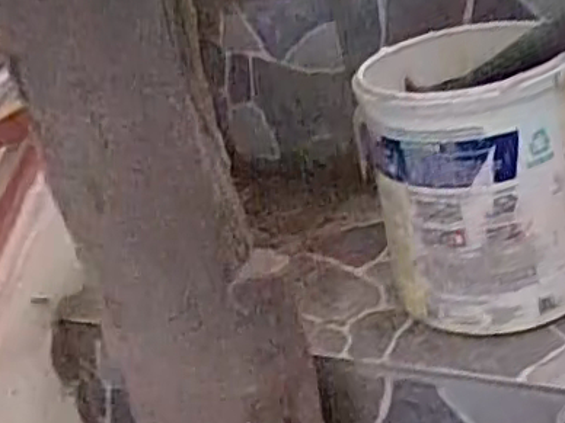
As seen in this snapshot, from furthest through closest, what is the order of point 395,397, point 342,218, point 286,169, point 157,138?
point 286,169 → point 342,218 → point 395,397 → point 157,138

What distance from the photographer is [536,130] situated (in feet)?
1.821

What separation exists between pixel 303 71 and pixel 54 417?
1.436ft

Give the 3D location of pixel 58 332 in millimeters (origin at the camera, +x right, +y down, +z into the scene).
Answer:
(-206, 111, 764)

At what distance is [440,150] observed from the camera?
1.869 feet

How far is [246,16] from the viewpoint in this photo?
0.838 meters

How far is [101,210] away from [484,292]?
0.953ft

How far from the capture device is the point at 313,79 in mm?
898

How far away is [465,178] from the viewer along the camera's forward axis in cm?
57.4

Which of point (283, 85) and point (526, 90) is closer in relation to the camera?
point (526, 90)

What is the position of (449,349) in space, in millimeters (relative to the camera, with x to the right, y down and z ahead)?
(129, 107, 626)

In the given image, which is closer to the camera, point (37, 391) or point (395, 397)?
point (395, 397)

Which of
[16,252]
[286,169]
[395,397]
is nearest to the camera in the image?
[395,397]

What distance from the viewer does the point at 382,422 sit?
0.656 m

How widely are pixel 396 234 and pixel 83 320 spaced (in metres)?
0.313

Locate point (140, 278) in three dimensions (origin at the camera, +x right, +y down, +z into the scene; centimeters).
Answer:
(-9.8, 4.6, 57.2)

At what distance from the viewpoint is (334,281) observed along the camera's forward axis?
2.442 feet

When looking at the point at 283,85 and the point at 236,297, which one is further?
the point at 283,85

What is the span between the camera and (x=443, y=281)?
2.029 feet

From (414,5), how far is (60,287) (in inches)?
18.38

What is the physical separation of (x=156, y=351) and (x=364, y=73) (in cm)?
26.4

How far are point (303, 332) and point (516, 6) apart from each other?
356mm

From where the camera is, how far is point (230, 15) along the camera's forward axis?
2.716 feet
